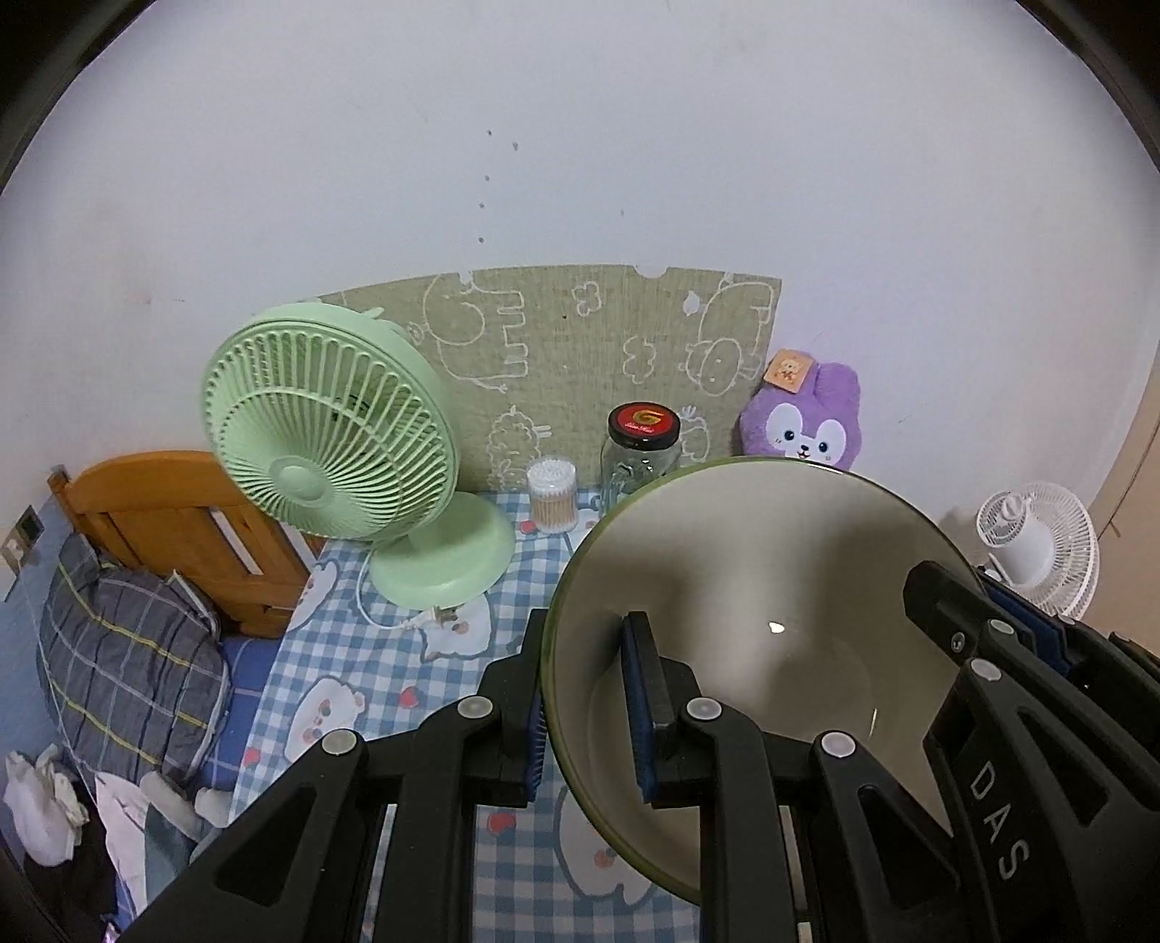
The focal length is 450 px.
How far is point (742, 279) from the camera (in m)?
0.386
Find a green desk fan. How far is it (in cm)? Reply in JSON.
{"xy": [334, 450], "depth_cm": 24.3}
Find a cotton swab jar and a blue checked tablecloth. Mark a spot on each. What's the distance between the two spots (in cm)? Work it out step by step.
Cotton swab jar: pixel (553, 494), depth ≈ 46.9 cm
Blue checked tablecloth: pixel (378, 653), depth ≈ 38.6 cm
Difference in the image plane ≈ 23.0 cm
Depth difference = 46.9 − 38.6 = 8.3 cm
Straight-line distance = √(difference in the image plane² + depth difference²) = √(23.0² + 8.3²) = 24.5 cm
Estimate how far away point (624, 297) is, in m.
0.403
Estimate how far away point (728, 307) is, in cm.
40.7
